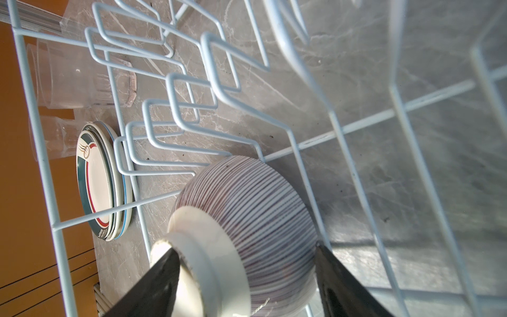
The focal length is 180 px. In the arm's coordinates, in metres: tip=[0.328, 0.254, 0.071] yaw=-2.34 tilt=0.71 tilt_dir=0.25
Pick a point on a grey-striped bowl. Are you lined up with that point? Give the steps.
Grey-striped bowl: pixel (247, 197)
Spot straight below the gripper: (245, 255)
Gap right in the picture: about -0.001 m
Gap up in the picture: about 0.028 m
Picture right, in the arm's axes = (cos(yaw), sin(yaw)) = (cos(-2.34), sin(-2.34)) = (-0.696, -0.718)
Picture up, in the arm's axes = (-sin(yaw), cos(yaw)) = (0.718, -0.696)
Move = gap right * picture right + gap up * picture up = -0.001 * (-0.696, -0.718) + 0.028 * (0.718, -0.696) = (0.021, -0.019) m
Target = tip + move = (0.328, 0.254) + (0.021, -0.019) = (0.349, 0.235) m
Length of the move = sqrt(0.021^2 + (-0.019)^2) = 0.028 m
Lined up (within 0.02 m)? 0.028 >= 0.02, so no
